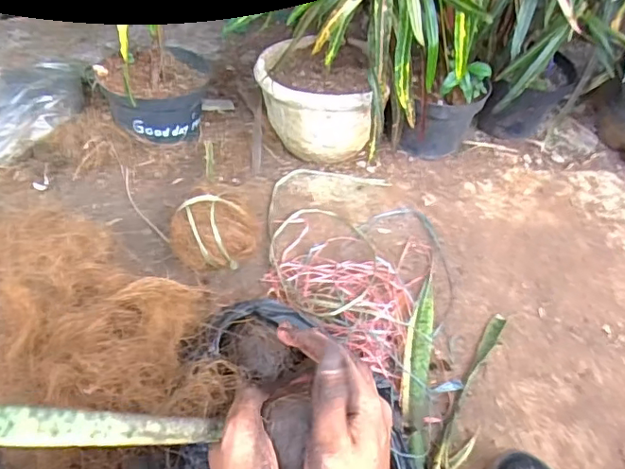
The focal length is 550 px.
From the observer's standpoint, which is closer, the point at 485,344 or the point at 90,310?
the point at 90,310

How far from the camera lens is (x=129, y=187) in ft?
2.859

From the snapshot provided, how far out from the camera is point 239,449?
0.329 m

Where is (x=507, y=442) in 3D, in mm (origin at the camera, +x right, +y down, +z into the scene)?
(232, 248, 655)

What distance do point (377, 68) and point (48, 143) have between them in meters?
0.546

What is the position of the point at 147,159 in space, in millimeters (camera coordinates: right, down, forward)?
(-271, -123, 894)

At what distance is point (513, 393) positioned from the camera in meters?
0.704

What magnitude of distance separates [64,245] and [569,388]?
0.694 meters

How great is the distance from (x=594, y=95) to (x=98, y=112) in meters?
0.964

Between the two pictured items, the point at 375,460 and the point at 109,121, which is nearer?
the point at 375,460

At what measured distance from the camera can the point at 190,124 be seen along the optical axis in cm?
91.1

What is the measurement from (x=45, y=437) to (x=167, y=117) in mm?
647

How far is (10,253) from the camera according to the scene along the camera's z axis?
723 mm

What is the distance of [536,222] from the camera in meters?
0.919

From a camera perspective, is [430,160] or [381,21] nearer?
[381,21]

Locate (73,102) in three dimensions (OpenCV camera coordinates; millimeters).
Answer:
(-409, -225, 932)

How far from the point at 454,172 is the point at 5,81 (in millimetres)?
787

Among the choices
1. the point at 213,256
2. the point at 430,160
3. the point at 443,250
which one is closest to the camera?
the point at 213,256

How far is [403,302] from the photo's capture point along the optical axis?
75.8 centimetres

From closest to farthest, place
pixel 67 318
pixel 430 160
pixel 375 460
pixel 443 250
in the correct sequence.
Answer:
pixel 375 460 → pixel 67 318 → pixel 443 250 → pixel 430 160

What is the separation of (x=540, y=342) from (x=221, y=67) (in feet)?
2.587

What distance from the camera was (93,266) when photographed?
688 millimetres

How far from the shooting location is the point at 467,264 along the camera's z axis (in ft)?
2.781
